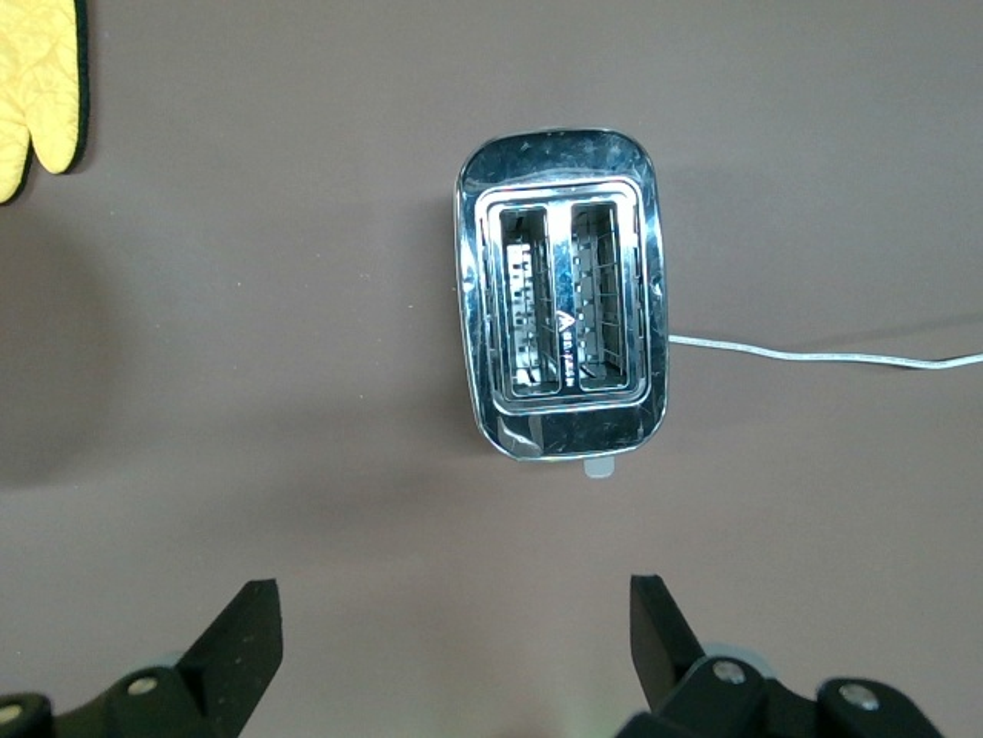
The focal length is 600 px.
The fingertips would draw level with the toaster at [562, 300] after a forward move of 29.4 centimeters.
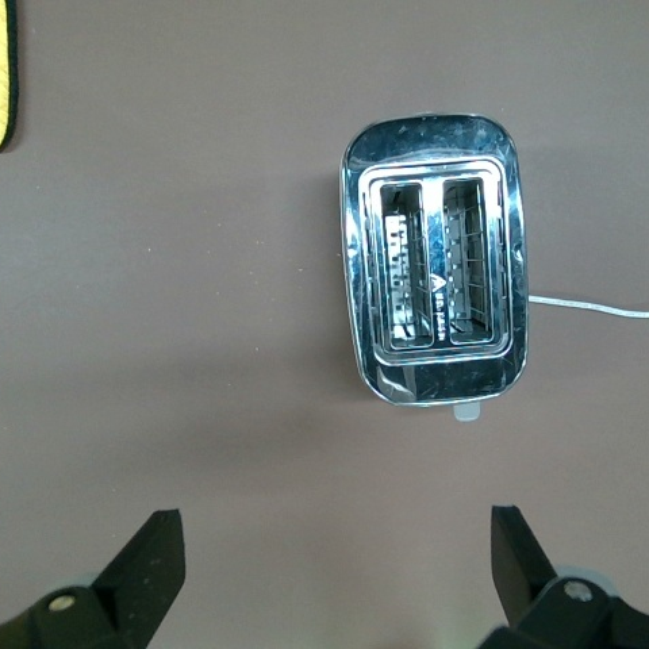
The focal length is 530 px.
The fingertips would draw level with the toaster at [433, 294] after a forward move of 29.6 centimeters.
